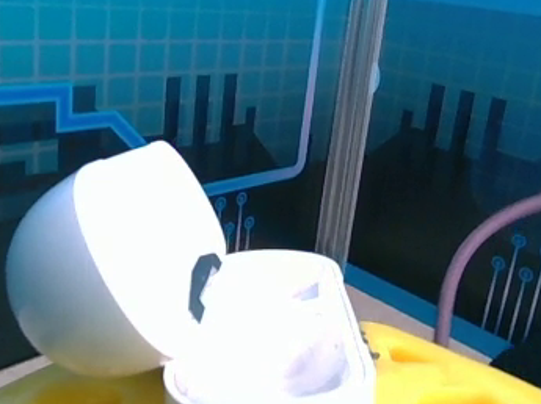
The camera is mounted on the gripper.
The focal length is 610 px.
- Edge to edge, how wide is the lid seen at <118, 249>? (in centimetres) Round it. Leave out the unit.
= 2
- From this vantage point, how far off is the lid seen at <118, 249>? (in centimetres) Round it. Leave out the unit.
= 6
